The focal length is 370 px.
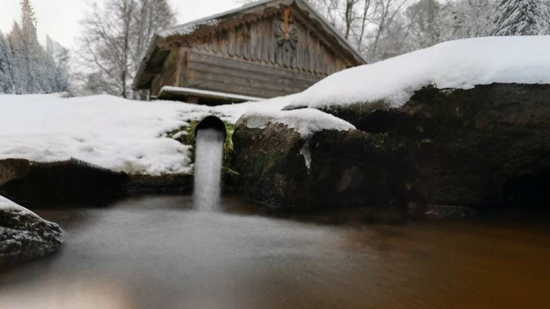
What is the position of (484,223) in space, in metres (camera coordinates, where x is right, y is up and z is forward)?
(2.89, -0.91, 5.49)

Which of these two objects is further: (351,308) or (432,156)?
(432,156)

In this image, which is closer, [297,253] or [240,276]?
[240,276]

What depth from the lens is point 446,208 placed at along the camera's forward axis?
242 inches

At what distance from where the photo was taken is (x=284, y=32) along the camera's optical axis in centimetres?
1386

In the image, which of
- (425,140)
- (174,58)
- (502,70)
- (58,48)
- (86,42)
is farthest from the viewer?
(58,48)

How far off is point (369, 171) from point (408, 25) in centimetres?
2071

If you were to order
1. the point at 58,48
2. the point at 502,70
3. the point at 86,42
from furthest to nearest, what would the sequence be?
the point at 58,48 > the point at 86,42 > the point at 502,70

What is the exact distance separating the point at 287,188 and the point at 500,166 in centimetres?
322

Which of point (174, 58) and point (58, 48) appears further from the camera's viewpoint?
point (58, 48)

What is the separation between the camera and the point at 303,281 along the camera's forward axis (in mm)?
3350

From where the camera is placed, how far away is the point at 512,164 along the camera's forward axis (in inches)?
227

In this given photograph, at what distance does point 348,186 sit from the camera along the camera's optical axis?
6328 millimetres

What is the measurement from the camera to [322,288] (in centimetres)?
320

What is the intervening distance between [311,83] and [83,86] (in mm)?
19863

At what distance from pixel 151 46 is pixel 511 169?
34.8 feet

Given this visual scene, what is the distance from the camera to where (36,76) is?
41712 mm

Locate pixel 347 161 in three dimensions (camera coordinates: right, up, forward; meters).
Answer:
(1.15, -0.07, 6.14)

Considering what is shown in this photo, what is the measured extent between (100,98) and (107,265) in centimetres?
920

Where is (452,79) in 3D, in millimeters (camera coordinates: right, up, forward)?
(2437, 1081, 5198)

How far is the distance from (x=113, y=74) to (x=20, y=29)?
27.0m

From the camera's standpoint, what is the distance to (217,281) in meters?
3.32

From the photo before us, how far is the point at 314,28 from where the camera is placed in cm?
1447
